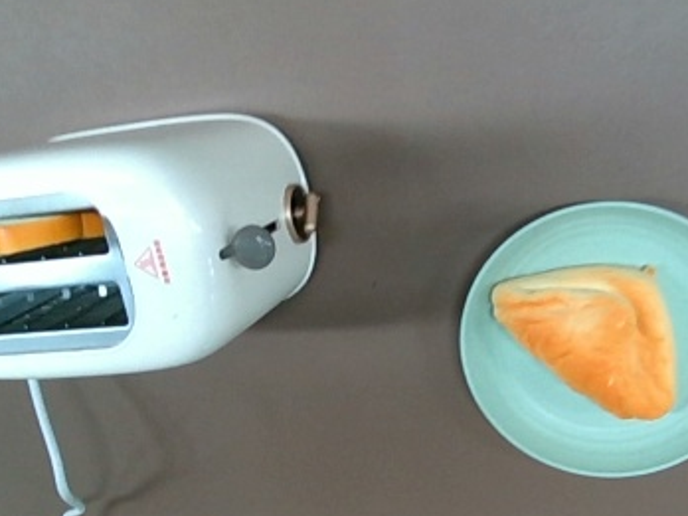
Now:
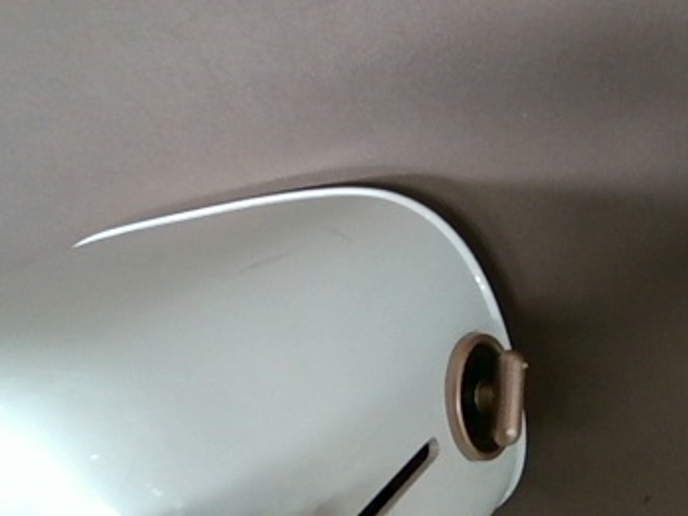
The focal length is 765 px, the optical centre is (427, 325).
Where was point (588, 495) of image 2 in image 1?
[345, 286]
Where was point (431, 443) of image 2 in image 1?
[277, 221]
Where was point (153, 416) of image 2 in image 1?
[186, 168]
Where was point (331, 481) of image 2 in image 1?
[244, 214]
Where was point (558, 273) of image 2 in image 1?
[334, 166]
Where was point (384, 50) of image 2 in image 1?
[253, 50]
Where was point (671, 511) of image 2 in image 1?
[386, 290]
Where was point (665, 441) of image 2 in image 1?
[383, 252]
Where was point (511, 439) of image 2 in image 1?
[312, 231]
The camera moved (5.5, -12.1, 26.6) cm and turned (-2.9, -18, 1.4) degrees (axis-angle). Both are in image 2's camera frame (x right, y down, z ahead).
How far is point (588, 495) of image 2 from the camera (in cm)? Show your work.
In image 1: (345, 286)
Lens distortion: small
Without the rotation = (345, 286) rotated by (2.9, 18, -1.4) degrees = (587, 245)
Parallax in y = 245 − 495 = -250 px
Pixels from centre = 245 − 325 = -80 px
Depth = (focal length × move down − pixels from centre × move ahead) / parallax = (765 × (-12.1) − (-80) × 26.6) / (-250) = (-9256.5 − (-2128)) / (-250) = -7128.5 / (-250) = 28.5 cm
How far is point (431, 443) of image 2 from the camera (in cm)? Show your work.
In image 1: (277, 221)
Lens distortion: small
Without the rotation = (277, 221) rotated by (2.9, 18, -1.4) degrees = (516, 183)
Parallax in y = 183 − 443 = -260 px
Pixels from centre = 183 − 325 = -142 px
Depth = (focal length × move down − pixels from centre × move ahead) / parallax = (765 × (-12.1) − (-142) × 26.6) / (-260) = (-9256.5 − (-3777.2)) / (-260) = -5479.3 / (-260) = 21.1 cm
